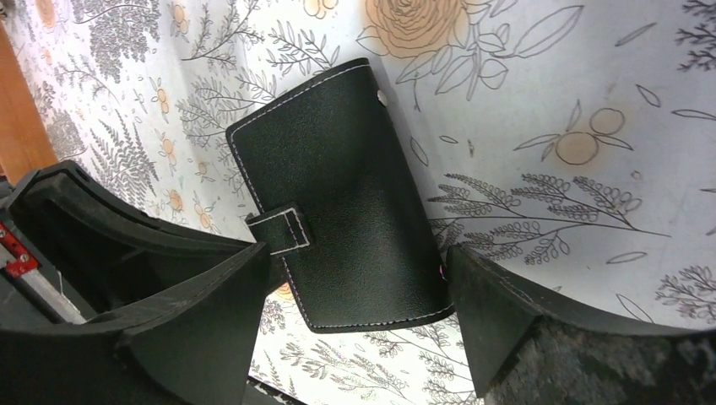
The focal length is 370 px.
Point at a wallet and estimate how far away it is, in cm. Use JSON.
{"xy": [341, 227], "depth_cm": 15.0}
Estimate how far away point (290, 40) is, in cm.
16.8
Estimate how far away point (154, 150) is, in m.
0.281
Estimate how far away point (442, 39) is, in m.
0.128
